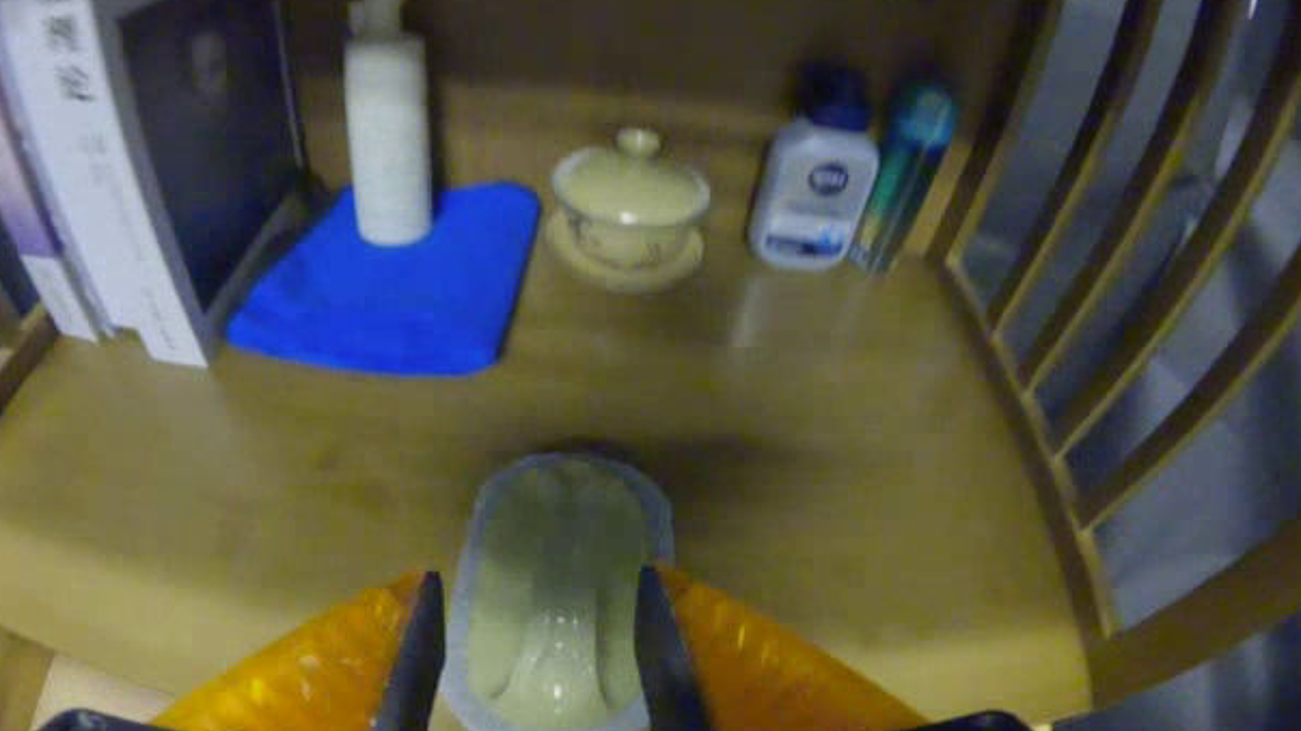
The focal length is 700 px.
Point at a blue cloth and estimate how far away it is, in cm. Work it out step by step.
Location: (359, 309)
Edges: (259, 279), (521, 279)
Size in pixels = 521 - 259 = 262 px
Actual size: about 13.7 cm
Depth = focal length * actual size / size in pixels = 700 * 13.7 / 262 = 36.6 cm
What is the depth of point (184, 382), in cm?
30.9
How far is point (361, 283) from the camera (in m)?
0.35
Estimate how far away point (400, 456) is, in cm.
28.5
